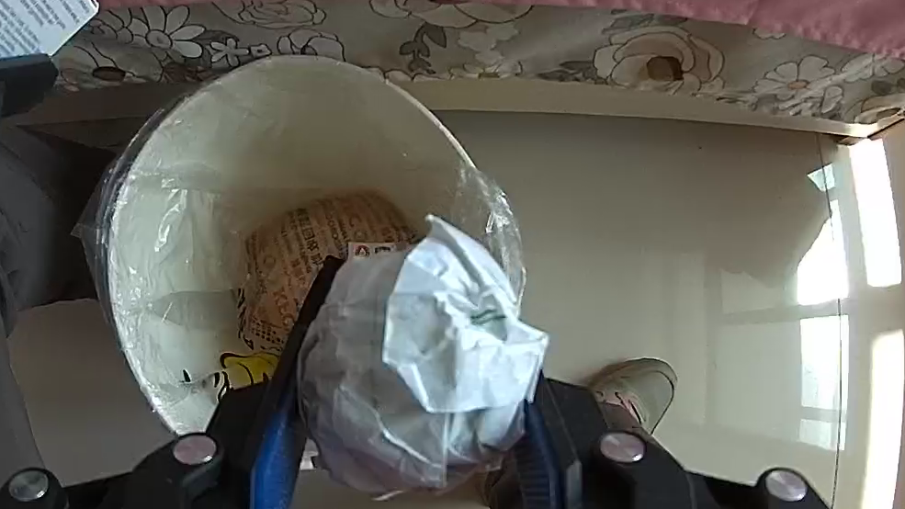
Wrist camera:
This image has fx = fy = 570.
1. Would you say the crumpled paper ball is wider than 70 millimetres?
1) Yes
2) No
2) No
2. depth of the cream waste bin
1) 143 millimetres
2) 379 millimetres
3) 232 millimetres
4) 617 millimetres
2) 379 millimetres
3. Compare the depth of the shoe and the crumpled paper ball; which is closer to the camera?
1) the crumpled paper ball
2) the shoe
1) the crumpled paper ball
